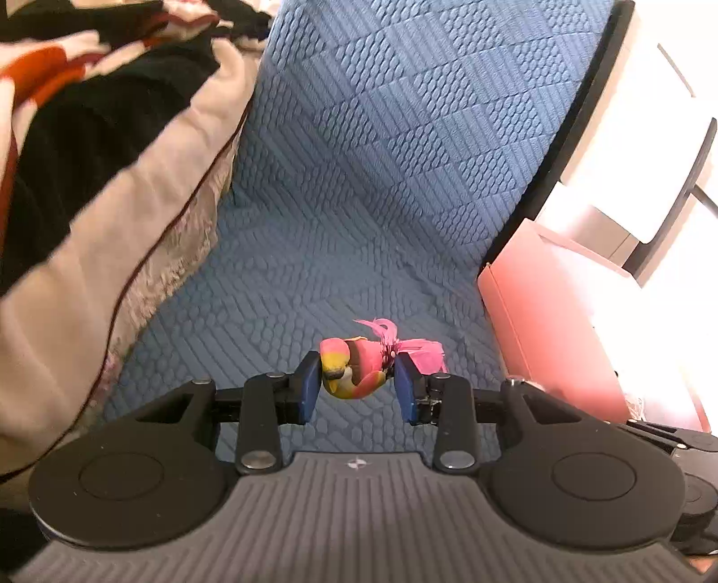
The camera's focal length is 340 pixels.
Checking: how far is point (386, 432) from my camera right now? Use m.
0.253 m.
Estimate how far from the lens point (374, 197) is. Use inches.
16.3 in.
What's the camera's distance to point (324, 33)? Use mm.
280 mm.
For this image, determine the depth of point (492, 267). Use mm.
437 mm.
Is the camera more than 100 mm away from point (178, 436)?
No.
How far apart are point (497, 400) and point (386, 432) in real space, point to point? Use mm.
181 mm.
